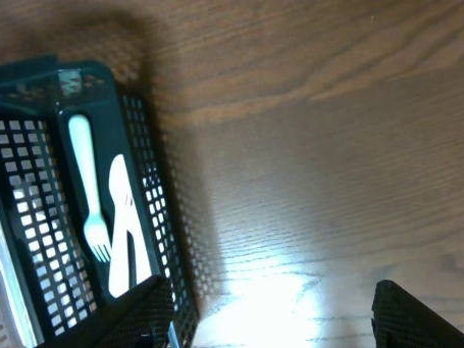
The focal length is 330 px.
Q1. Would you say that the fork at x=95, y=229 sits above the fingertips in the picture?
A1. Yes.

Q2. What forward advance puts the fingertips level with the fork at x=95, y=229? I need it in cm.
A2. The fork at x=95, y=229 is 22.1 centimetres ahead.

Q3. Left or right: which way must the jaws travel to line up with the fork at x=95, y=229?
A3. Pretty sure it's left.

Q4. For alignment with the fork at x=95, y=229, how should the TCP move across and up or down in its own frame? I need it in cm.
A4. The gripper should go 18.6 centimetres to the left and 11.7 centimetres down.

